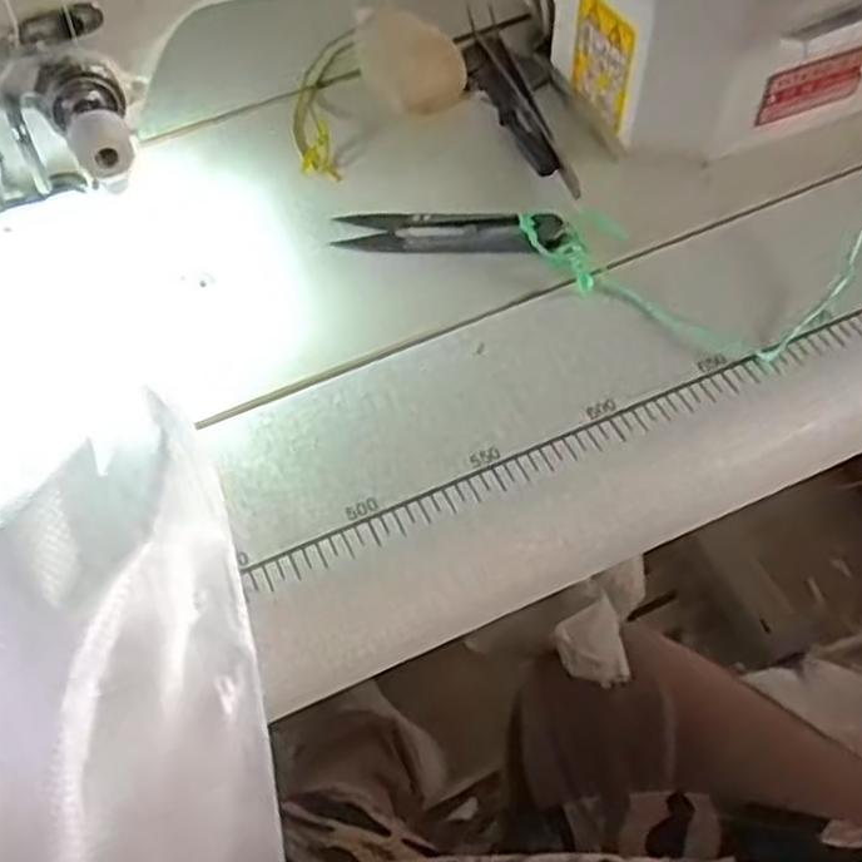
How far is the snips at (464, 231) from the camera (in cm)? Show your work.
Opposite edges: (331, 243), (563, 241)
Physical span ≈ 10.3 cm
Span in pixels = sqrt((563 - 331)^2 + (243 - 241)^2) = 232 px
Focal length ≈ 900 px
Depth = focal length * physical span / span in pixels = 900 * 10.3 / 232 = 40.0 cm
